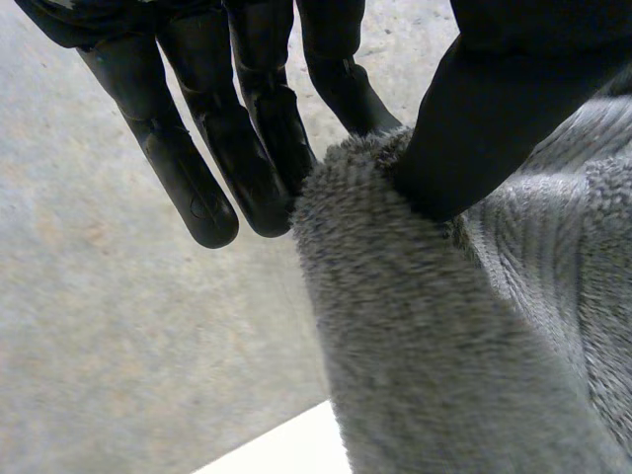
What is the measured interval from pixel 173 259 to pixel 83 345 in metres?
0.181

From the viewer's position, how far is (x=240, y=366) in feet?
2.112

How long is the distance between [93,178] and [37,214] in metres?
0.094

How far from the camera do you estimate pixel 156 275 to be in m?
0.614

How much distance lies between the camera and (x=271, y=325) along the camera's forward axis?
0.662 m

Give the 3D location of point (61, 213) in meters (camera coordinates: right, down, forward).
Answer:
(-0.385, -0.040, 0.580)

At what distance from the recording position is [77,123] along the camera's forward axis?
0.592m

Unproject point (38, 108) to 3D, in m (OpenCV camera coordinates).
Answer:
(-0.420, -0.199, 0.578)

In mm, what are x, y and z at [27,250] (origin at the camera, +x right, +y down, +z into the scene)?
(-426, 15, 565)

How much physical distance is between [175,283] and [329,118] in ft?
1.299

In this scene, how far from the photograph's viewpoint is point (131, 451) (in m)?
0.591

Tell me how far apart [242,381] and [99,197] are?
373 mm

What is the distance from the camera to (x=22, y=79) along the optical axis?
1.884 ft

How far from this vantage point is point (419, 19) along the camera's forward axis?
0.777 meters

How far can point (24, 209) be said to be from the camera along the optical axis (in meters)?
0.566

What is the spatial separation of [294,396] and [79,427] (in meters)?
0.330

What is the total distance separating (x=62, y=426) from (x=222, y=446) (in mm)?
238

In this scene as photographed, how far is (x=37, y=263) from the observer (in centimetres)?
56.8
